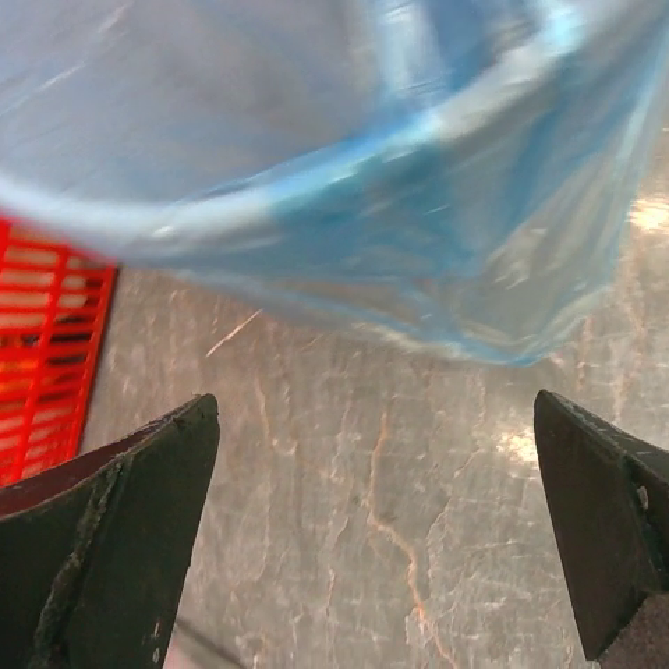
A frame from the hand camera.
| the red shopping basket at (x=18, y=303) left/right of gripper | Left |
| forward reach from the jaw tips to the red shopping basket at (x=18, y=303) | 17.2 centimeters |
